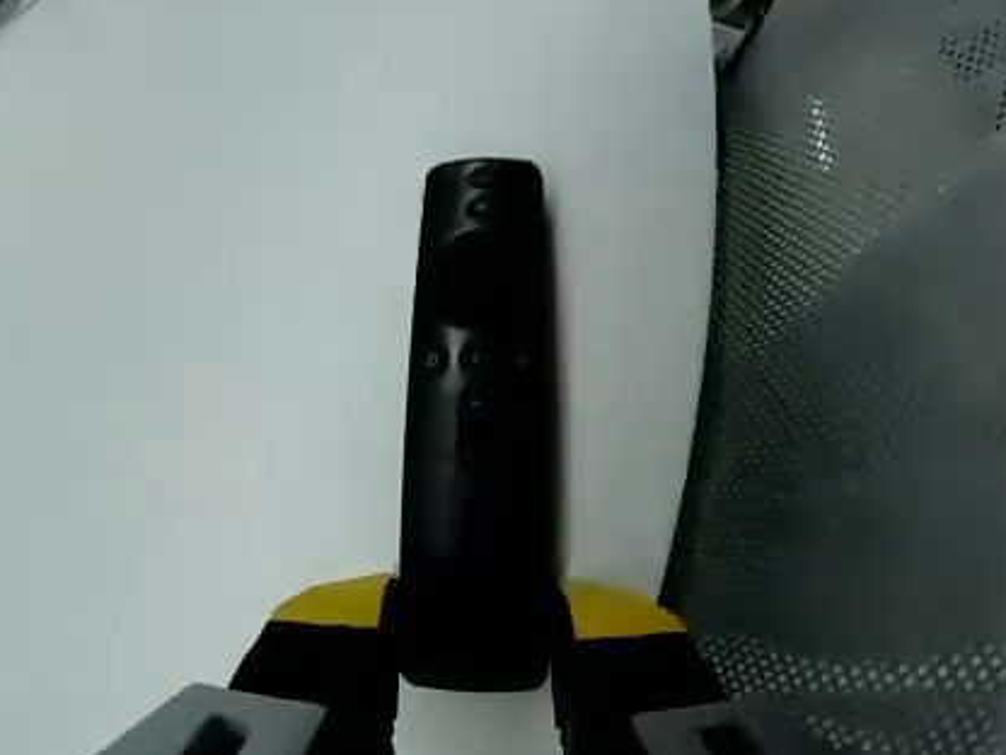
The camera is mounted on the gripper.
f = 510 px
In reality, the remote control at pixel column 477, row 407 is 0.035 meters wide.
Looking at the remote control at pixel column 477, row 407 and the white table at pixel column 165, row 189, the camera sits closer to the remote control.
